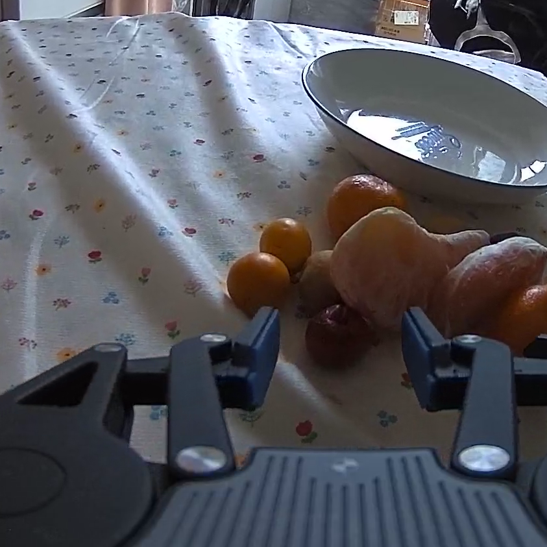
Suppose the arm on whichever side of the frame is closer handles the white bowl seen at [446, 133]. Is that the right-side arm?
Yes

Someone sharing the camera's viewpoint is told to glance toward the white bowl seen at [446, 133]. With 12 o'clock straight ahead, should they glance nearer 3 o'clock or 9 o'clock?
3 o'clock

